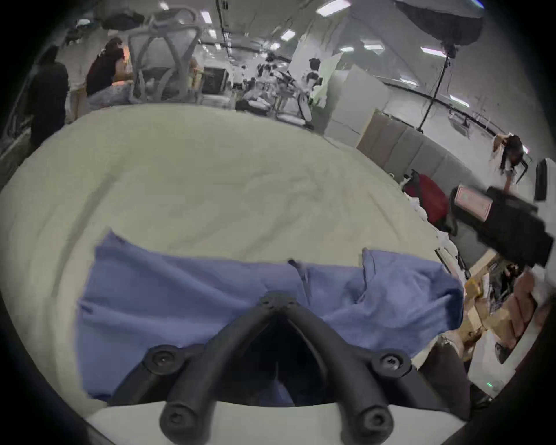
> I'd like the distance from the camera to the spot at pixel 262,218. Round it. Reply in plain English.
About 0.22m.
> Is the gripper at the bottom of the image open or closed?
It appears closed.
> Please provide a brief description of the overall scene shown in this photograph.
The photograph shows a wide, pale work surface with a piece of blue fabric lying across it, viewed from above a black gripper. A hand is visible at the right edge beside a dark device. The background is a large, brightly lit indoor space containing people, a chair and assorted equipment.
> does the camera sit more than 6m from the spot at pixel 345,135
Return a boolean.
False
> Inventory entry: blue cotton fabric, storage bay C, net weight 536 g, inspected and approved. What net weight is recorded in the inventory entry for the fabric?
The recorded net weight is 536 g.
